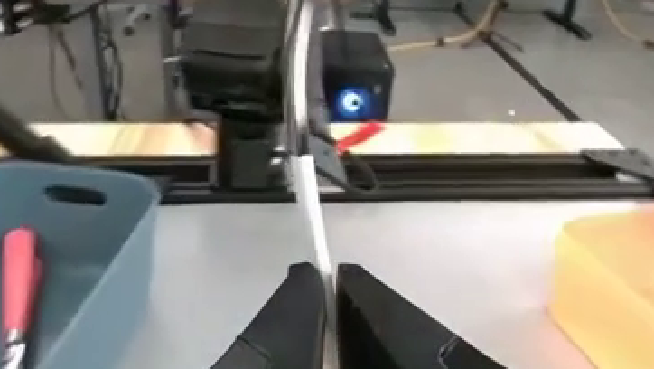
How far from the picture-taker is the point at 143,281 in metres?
0.36

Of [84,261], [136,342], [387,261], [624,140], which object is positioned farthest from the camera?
[624,140]

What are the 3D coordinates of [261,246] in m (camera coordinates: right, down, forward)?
(-0.051, 0.048, 0.448)

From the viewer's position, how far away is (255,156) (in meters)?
0.48

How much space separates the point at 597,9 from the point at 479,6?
89.7 centimetres

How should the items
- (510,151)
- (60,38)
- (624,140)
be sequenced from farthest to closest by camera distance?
(624,140) → (60,38) → (510,151)

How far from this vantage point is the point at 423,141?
0.62 m

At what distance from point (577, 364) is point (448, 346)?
333 millimetres

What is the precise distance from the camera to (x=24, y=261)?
367 millimetres

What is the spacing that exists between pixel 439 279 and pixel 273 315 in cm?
36.3

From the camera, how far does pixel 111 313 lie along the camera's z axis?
0.997 feet

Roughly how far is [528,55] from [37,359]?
12.176 feet

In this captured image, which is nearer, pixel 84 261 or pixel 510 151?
pixel 84 261

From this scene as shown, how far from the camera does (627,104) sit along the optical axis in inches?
120.30

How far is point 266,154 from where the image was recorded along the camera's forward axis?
48.3cm

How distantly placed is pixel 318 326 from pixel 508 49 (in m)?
3.89

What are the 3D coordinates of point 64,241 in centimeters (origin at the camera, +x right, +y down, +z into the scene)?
(-18.4, 4.0, 39.8)

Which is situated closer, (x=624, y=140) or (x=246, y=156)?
(x=246, y=156)

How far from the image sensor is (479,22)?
4.02 metres

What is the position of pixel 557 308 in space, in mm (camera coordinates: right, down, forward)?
(150, 81, 394)

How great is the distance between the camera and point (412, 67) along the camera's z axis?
3389 millimetres

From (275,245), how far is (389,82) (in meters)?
1.58

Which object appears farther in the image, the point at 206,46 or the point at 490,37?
the point at 490,37
